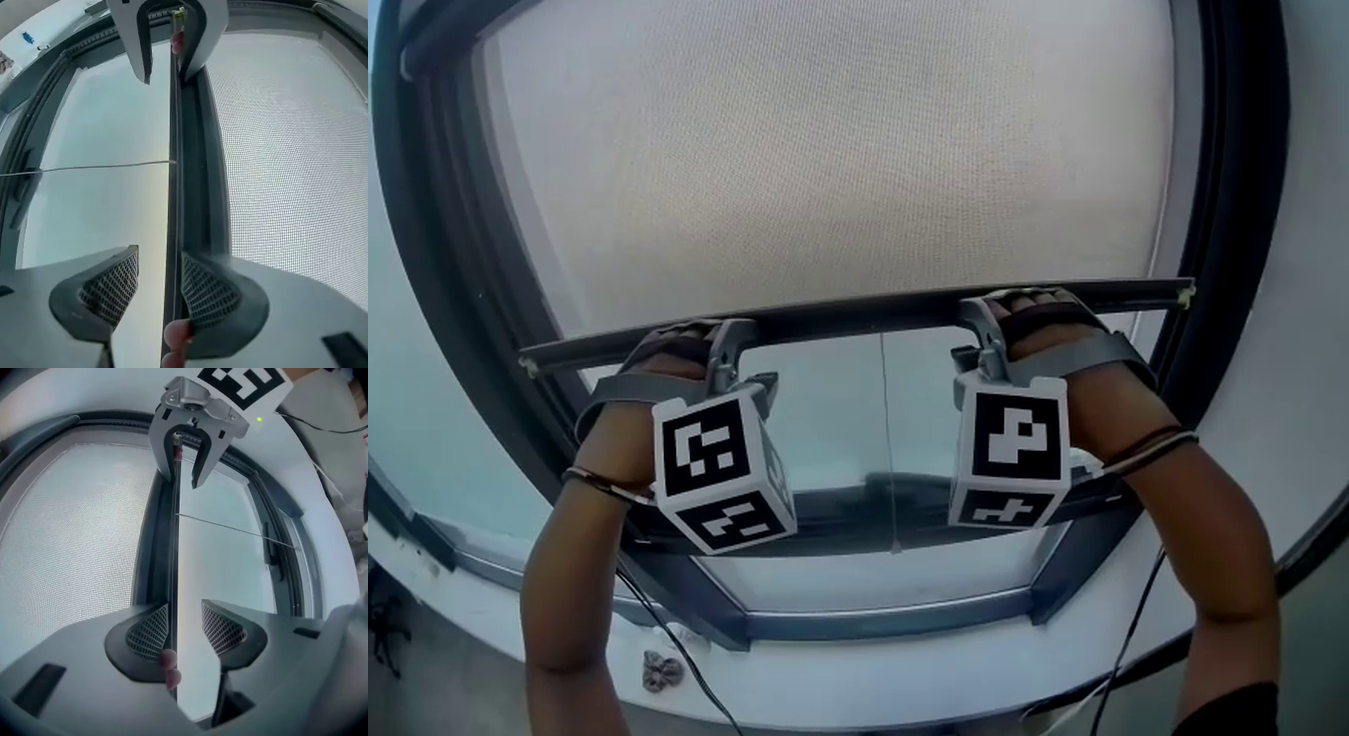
**Question:** Find the depth of point (211, 51). No need to be exact. Reply in plain English.
**Answer:** 122 mm, roughly.

**Question:** How far off is point (102, 240) from whoever took this picture? No need to be exact. Reply in plain English.
**Answer:** Its depth is about 187 mm.

**Question:** depth of point (25, 154)
No need to be exact. Reply in plain English.
**Answer:** Maybe 209 mm.

**Question:** Quick one: depth of point (264, 184)? No need to be exact. Reply in plain English.
**Answer:** Approximately 181 mm.

**Question:** Say which is nearer to the lens: point (242, 176) or point (273, 78). Reply in plain English.
**Answer:** Point (242, 176), I think.

**Question:** How far is point (242, 176) to point (36, 129)? No need to be exact. Reply in plain English.
**Answer:** Best guess: 432 mm.

**Question:** What's the depth of point (36, 129) in this frame? No need to be exact. Reply in plain English.
**Answer:** I'd estimate 230 mm.

